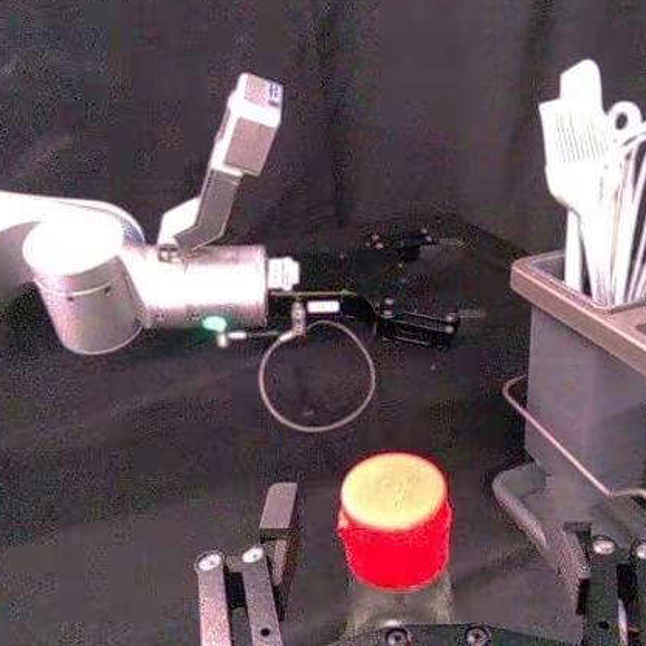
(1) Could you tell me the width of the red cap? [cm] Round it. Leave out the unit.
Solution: 3
